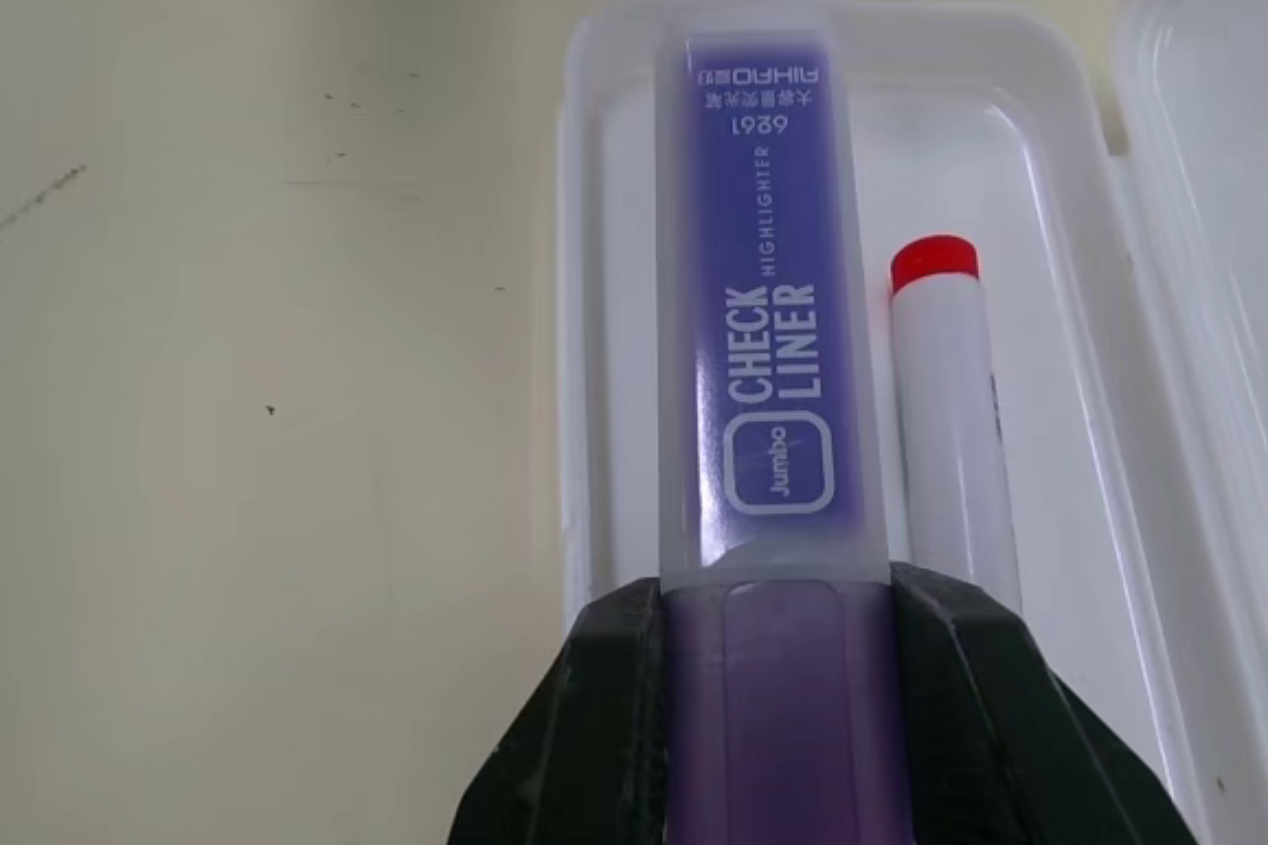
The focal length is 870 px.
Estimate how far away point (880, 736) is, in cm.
8.6
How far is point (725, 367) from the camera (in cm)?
9.4
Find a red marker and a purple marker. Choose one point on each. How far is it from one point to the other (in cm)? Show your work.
Red marker: at (957, 444), depth: about 12.9 cm
Purple marker: at (779, 396), depth: about 9.3 cm
Offset in the image plane: about 3.0 cm
Depth offset = 12.9 - 9.3 = 3.6 cm
Straight-line distance = sqrt(offset in the image plane^2 + depth offset^2) = sqrt(3.0^2 + 3.6^2) = 4.7 cm
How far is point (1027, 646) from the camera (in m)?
0.074
